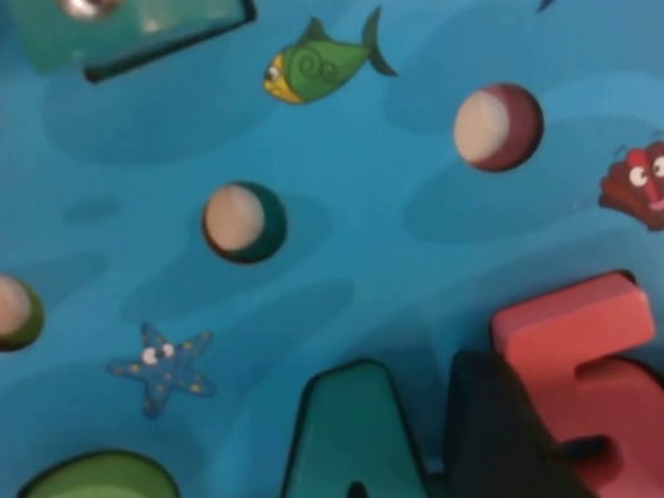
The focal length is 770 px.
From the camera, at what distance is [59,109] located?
113 millimetres

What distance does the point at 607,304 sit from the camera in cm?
11.4

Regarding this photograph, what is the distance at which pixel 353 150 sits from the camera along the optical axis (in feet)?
0.37

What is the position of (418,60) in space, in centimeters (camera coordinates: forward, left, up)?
(11.0, -1.2, 2.7)

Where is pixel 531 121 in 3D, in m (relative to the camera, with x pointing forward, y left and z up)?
(0.114, -0.029, 0.019)

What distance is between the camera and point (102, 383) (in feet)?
0.41

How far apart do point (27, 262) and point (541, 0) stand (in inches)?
3.35

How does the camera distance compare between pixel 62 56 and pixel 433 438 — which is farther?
pixel 433 438

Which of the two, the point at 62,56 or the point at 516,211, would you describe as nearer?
the point at 62,56

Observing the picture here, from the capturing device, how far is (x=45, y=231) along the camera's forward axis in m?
0.12

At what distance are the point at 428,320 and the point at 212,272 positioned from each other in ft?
0.11

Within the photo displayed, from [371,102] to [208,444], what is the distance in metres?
0.06

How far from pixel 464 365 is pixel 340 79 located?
0.145ft

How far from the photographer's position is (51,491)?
0.406 ft

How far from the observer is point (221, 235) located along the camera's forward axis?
12.0cm

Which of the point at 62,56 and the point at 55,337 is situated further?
the point at 55,337

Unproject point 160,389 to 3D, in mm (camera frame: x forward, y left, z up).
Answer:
(125, 28, -23)

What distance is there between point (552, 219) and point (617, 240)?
1.0 centimetres

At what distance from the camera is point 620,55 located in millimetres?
111

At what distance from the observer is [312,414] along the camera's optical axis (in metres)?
0.12
